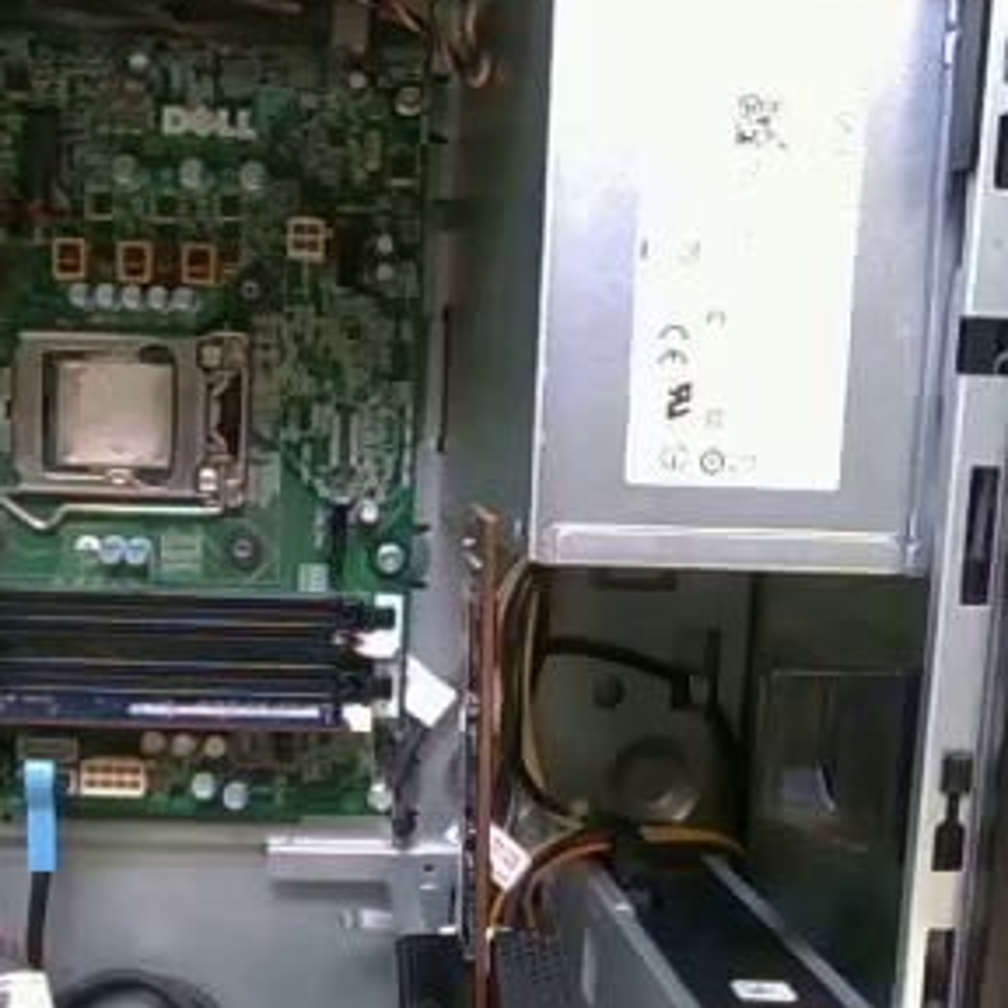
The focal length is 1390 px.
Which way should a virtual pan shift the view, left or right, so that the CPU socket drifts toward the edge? right
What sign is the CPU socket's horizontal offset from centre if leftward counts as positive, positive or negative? positive
